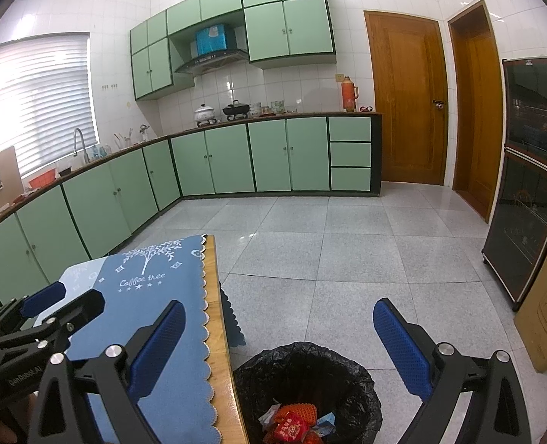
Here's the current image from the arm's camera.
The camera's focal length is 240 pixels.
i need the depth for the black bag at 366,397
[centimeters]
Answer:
35.5
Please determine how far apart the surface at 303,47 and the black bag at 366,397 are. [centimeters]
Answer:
229.4
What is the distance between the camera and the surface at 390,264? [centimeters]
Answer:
117.9
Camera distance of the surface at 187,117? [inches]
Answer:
104.2
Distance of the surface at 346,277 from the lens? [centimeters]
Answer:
114.6
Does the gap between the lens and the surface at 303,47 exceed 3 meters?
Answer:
no
